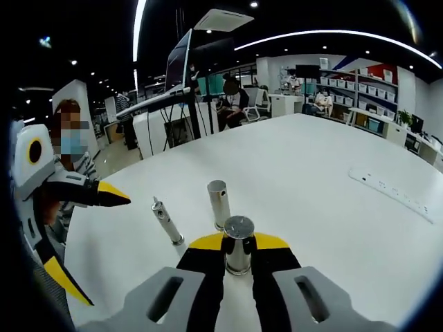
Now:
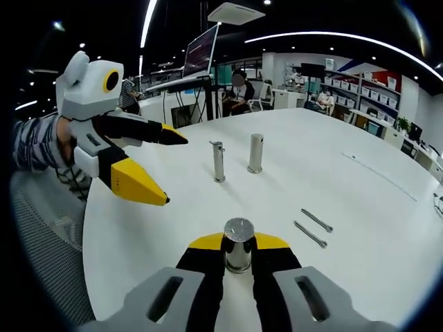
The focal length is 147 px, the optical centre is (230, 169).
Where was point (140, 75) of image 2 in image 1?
[136, 89]
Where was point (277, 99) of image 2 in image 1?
[274, 105]
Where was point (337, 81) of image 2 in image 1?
[333, 80]
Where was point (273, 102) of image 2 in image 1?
[270, 107]
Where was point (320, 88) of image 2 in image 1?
[316, 88]
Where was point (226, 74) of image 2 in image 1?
[217, 83]
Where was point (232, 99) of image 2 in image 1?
[227, 108]
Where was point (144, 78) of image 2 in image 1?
[139, 92]
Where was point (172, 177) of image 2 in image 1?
[129, 230]
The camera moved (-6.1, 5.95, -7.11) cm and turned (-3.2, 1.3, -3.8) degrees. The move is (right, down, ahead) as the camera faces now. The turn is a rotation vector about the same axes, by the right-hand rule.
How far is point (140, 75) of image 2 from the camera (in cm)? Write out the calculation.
In image 1: (136, 89)
Lens distortion: too large to triangulate
Estimated depth: about 343.5 cm
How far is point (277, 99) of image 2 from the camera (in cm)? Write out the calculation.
In image 1: (274, 105)
Lens distortion: too large to triangulate
Estimated depth: about 302.6 cm
